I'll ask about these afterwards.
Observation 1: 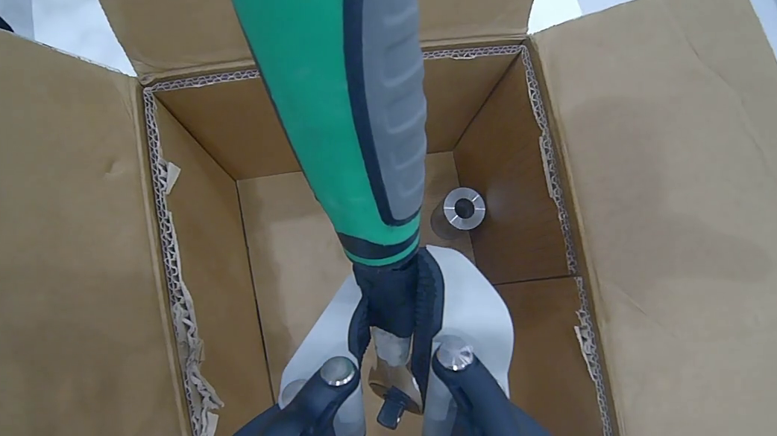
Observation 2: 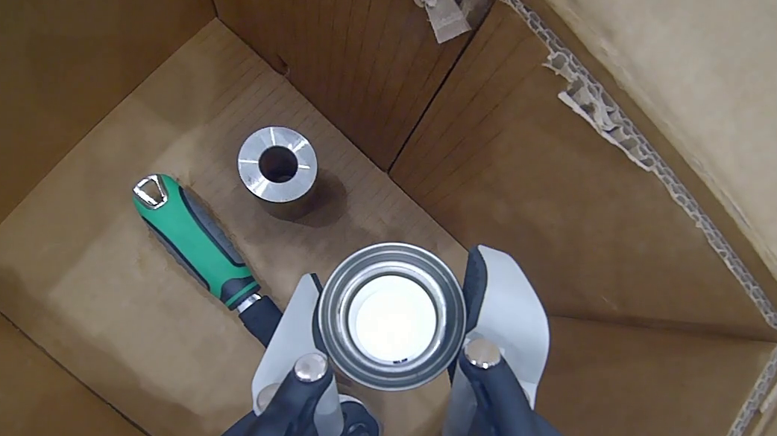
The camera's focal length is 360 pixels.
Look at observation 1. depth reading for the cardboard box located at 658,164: 0.20 m.
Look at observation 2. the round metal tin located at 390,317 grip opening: 0.04 m.
